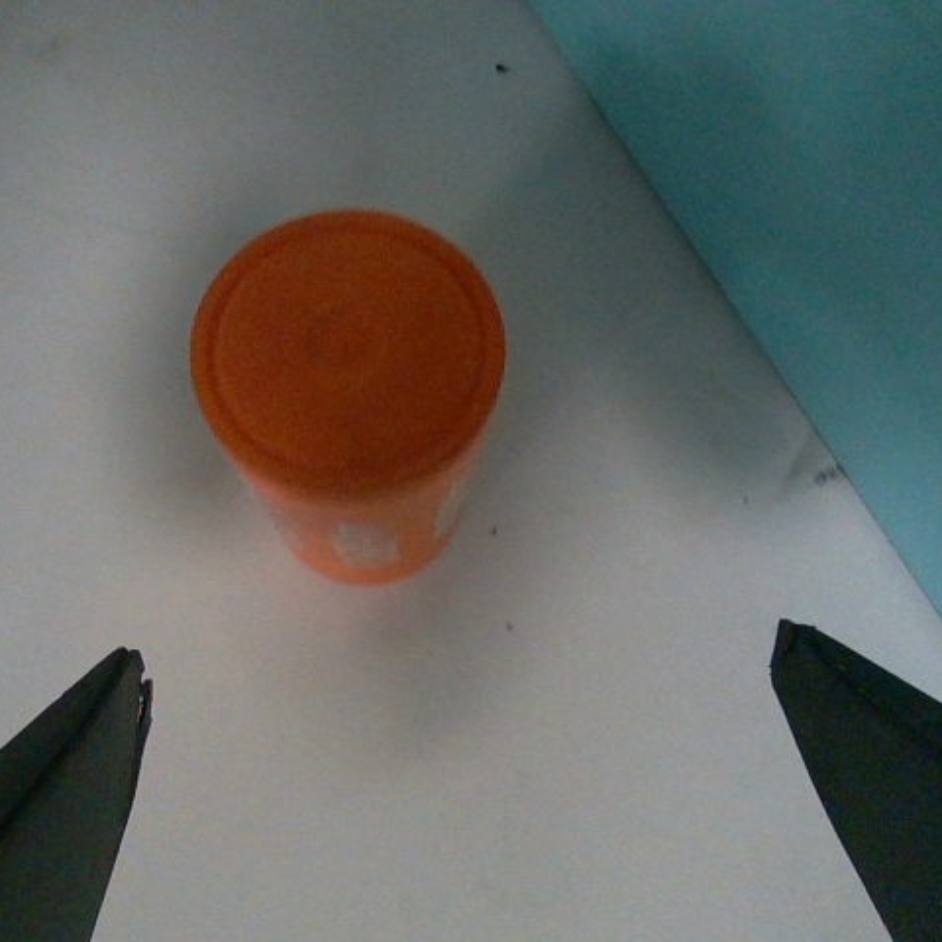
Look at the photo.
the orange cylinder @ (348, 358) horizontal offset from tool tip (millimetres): left: 10
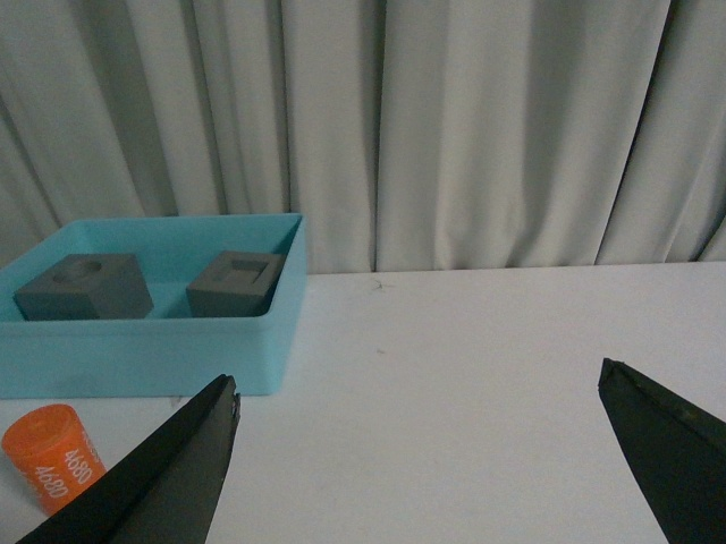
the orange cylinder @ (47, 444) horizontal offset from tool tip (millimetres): left: 234
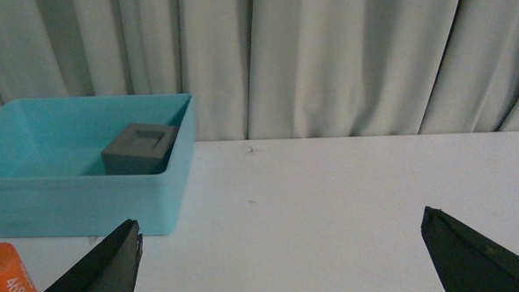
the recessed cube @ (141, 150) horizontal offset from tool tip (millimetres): left: 143
